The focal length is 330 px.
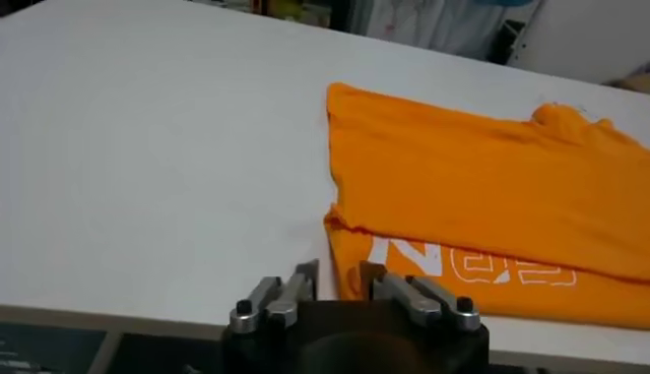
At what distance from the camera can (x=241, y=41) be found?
1.744 feet

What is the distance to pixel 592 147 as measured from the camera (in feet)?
1.58

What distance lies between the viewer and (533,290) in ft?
0.88

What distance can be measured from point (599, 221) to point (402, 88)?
0.997ft

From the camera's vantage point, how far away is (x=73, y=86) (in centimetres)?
36.3

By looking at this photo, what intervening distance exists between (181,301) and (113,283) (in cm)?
4.6

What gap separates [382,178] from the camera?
0.34m

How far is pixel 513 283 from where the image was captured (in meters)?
0.27

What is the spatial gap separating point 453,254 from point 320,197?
0.412 ft

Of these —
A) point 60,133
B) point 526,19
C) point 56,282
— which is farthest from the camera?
point 526,19

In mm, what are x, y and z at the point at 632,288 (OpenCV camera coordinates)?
(269, 87, 292)

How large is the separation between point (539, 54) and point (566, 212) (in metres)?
2.00

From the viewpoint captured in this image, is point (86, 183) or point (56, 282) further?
point (86, 183)

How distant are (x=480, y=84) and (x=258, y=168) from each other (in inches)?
18.28

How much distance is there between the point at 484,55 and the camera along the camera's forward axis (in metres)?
1.88

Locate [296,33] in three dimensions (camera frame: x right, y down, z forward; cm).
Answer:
(-5.8, -28.3, 60.1)

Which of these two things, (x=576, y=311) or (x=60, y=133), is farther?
(x=60, y=133)

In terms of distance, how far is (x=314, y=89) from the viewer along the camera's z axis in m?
0.46

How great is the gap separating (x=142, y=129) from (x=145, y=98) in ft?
0.20

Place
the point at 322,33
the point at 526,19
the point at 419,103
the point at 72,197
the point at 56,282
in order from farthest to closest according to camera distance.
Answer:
the point at 526,19
the point at 322,33
the point at 419,103
the point at 72,197
the point at 56,282

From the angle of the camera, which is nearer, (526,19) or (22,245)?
(22,245)

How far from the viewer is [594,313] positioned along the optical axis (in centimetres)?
26.2

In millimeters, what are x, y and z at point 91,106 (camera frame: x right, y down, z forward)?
(-246, -87, 344)
